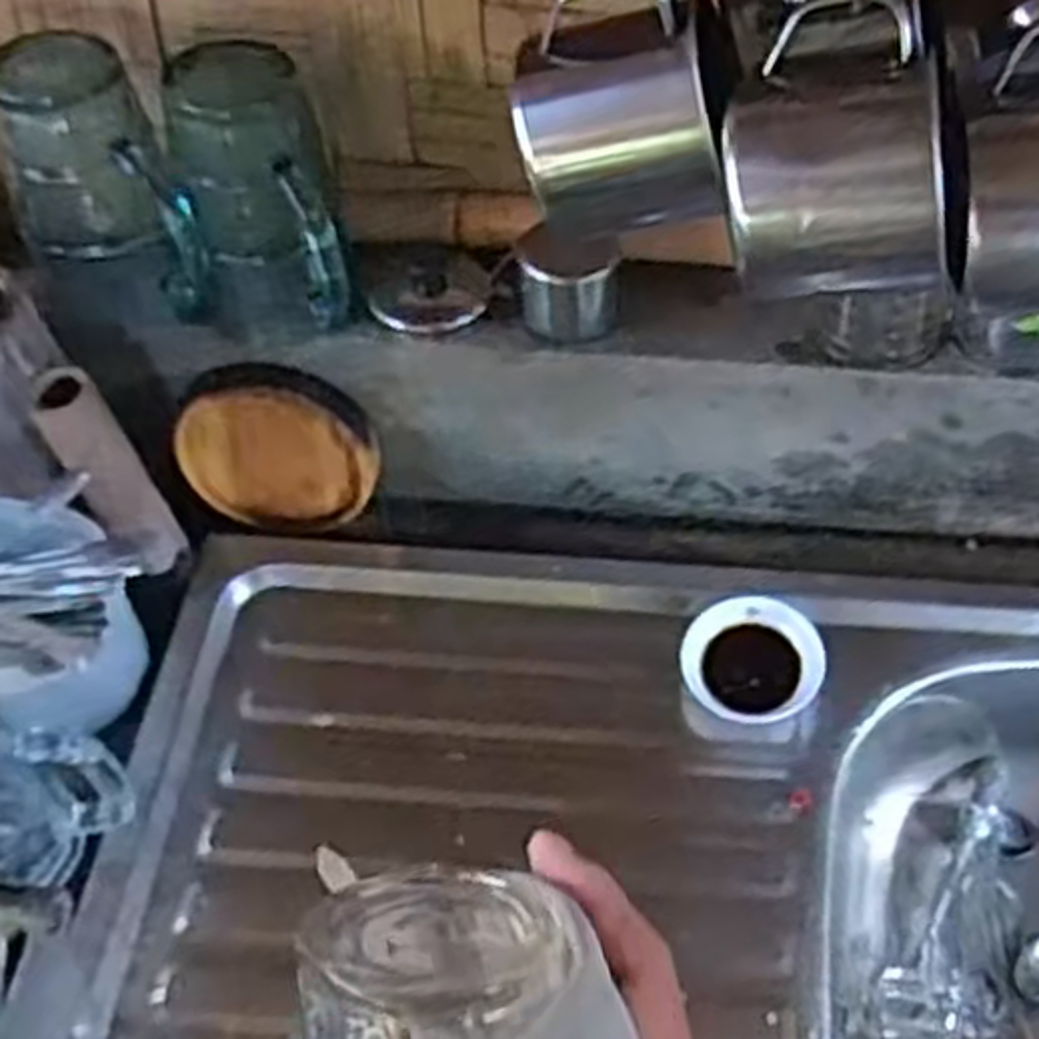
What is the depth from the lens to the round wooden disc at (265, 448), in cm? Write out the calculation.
Edges: (171, 448), (379, 448)
True size across the line of sight ≈ 10.8 cm
Size in the image = 379 − 171 = 208 px
Focal length ≈ 1340 px
Distance from the camera = focal length × true size / size in the image = 1340 × 10.8 / 208 = 69.6 cm
